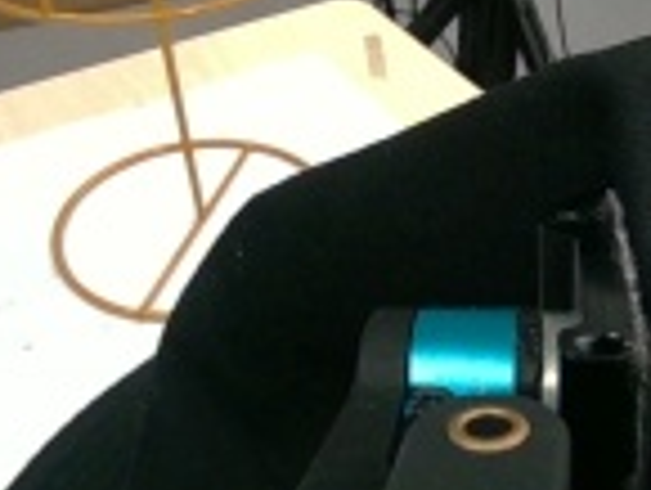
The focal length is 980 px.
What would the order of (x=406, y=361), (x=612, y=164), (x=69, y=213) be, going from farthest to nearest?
(x=69, y=213) → (x=612, y=164) → (x=406, y=361)

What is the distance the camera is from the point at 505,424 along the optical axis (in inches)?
2.83

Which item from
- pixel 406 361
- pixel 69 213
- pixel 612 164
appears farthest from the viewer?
pixel 69 213

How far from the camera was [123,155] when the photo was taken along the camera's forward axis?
2.146 feet

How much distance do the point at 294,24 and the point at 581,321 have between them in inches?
29.36

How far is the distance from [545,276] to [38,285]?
0.498 metres

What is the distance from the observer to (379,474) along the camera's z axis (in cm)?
7.4

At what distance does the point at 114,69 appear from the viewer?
2.493 ft

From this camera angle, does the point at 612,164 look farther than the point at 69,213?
No

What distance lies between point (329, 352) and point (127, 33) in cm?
198.6

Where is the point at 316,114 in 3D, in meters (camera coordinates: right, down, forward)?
(-0.004, -0.089, 0.680)

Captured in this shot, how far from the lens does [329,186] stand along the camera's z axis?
15.0 centimetres

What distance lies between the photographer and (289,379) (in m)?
0.161

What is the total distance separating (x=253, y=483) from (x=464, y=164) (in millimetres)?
64

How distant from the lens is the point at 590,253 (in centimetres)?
9.7

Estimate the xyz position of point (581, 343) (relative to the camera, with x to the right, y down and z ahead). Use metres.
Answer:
(0.022, 0.008, 0.080)

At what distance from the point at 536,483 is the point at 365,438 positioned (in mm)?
18

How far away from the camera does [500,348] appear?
0.279 ft

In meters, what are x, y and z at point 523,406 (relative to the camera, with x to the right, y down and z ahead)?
(0.015, 0.012, 0.072)

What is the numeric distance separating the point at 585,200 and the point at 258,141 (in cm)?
54.5

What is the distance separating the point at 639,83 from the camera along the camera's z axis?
122mm
